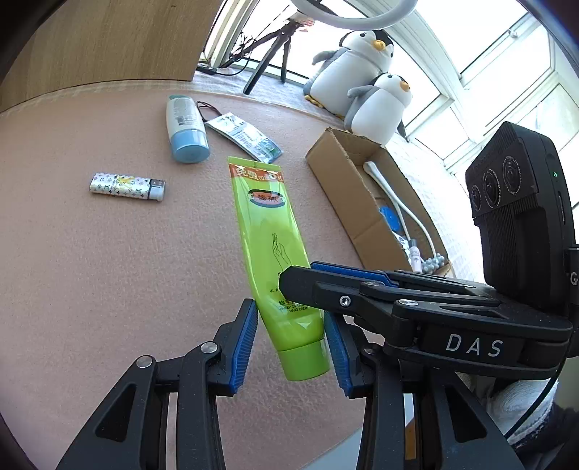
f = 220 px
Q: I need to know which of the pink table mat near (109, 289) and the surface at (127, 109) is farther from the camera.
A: surface at (127, 109)
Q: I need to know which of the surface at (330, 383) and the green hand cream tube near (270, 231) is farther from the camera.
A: surface at (330, 383)
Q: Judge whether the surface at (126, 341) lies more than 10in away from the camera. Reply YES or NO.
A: NO
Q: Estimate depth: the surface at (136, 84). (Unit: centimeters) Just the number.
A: 23.8
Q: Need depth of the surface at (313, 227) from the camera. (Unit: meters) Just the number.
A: 0.273
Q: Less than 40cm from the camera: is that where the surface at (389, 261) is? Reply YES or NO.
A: YES
